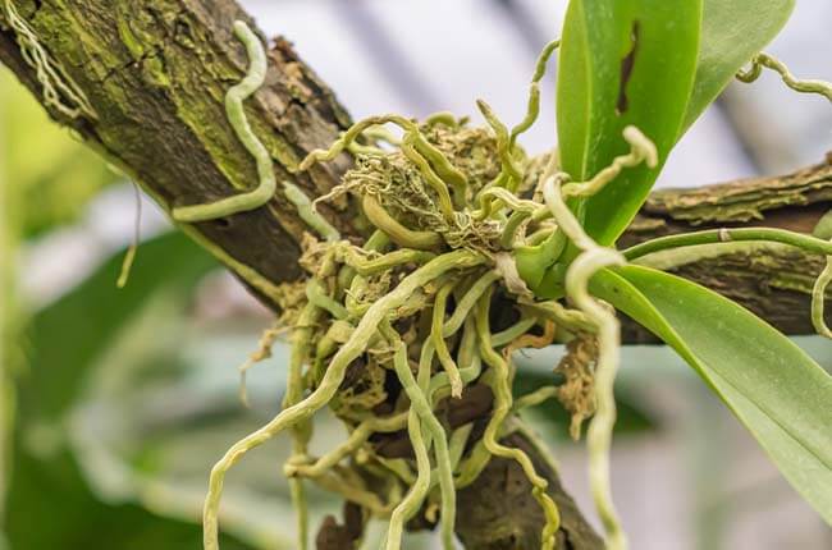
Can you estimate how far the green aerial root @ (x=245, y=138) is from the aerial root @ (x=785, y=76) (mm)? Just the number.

196

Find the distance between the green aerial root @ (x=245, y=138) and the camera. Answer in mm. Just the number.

569

